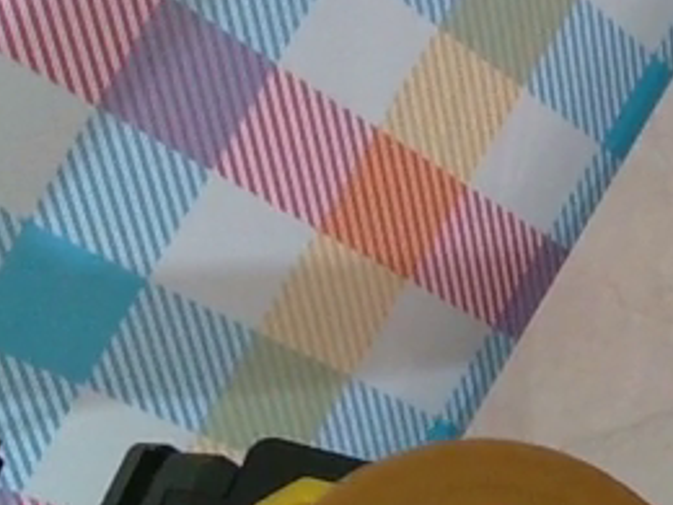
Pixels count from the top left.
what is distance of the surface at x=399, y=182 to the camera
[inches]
30.5
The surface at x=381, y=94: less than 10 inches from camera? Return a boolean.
False
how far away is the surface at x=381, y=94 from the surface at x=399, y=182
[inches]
2.7
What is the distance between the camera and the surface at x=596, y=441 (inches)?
25.0
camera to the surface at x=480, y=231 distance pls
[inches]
31.7
